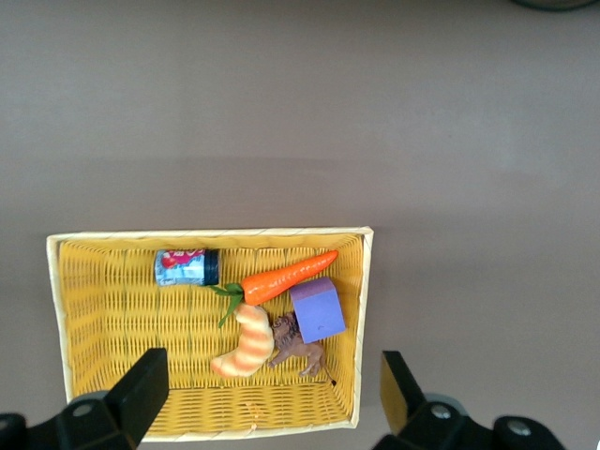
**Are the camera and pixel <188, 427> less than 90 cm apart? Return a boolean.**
True

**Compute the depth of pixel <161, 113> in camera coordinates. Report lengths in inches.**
Depth: 18.5 in.

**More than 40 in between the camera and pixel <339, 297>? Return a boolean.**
False

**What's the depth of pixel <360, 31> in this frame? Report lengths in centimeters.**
Somewhere near 48.3 cm.

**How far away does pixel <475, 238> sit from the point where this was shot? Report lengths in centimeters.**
Close to 55.8 cm.

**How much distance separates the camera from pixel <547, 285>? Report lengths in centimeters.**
58.9 cm, roughly.

